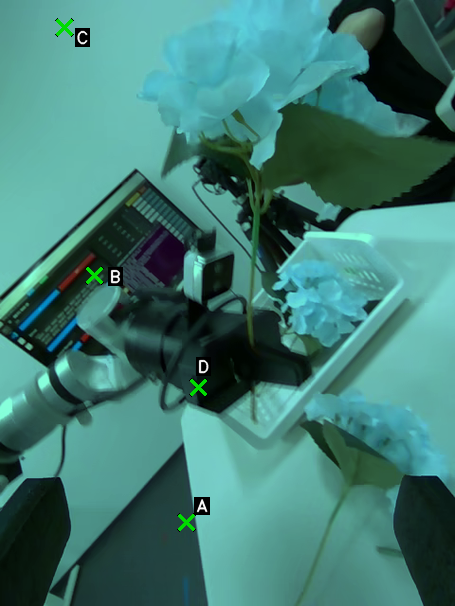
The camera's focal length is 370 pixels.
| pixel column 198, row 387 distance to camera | 28 centimeters. |
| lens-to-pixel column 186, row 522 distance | 197 centimeters. |
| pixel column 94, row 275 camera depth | 190 centimeters. |
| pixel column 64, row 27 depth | 192 centimeters. |
